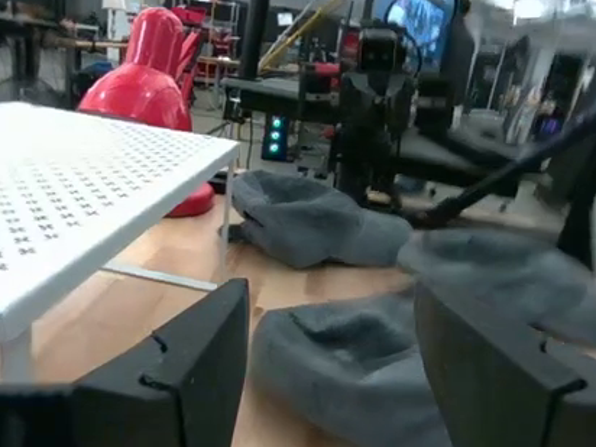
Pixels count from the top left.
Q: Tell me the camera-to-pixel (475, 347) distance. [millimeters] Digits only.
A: 77
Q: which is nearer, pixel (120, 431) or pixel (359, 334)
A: pixel (120, 431)
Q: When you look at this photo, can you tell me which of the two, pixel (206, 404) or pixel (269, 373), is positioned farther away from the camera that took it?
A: pixel (269, 373)
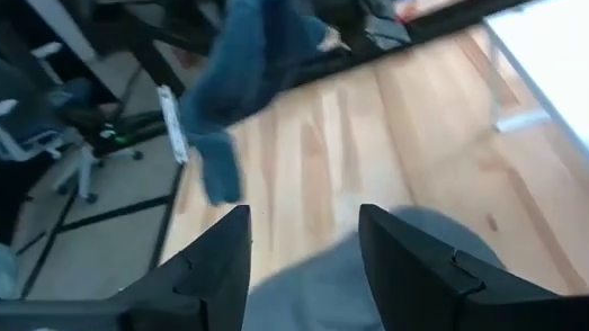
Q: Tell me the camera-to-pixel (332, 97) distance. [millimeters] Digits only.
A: 654
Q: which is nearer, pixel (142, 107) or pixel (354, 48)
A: pixel (354, 48)
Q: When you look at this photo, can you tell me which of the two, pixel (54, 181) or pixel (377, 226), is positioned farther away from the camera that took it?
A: pixel (54, 181)
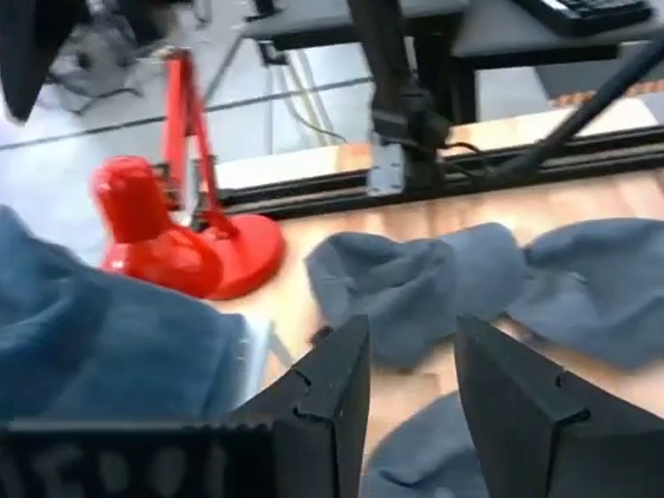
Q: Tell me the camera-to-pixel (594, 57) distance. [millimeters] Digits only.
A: 775
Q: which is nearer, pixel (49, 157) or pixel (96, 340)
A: pixel (96, 340)
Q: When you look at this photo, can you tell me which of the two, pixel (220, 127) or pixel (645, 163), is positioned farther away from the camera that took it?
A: pixel (220, 127)
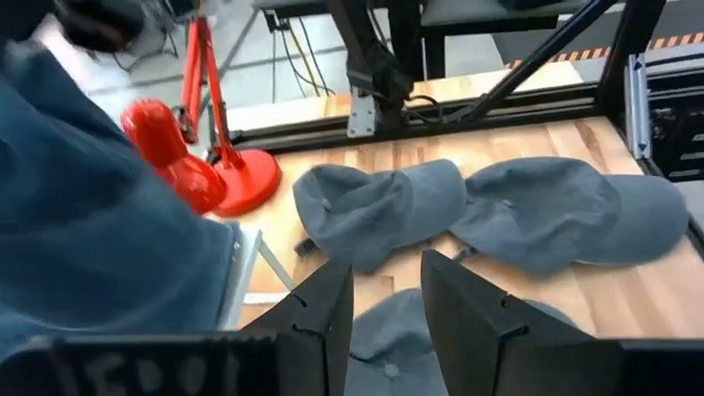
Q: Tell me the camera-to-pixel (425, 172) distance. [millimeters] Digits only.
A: 537
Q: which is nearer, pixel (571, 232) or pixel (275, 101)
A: pixel (571, 232)
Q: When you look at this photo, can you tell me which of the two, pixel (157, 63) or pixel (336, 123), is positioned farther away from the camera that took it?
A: pixel (157, 63)
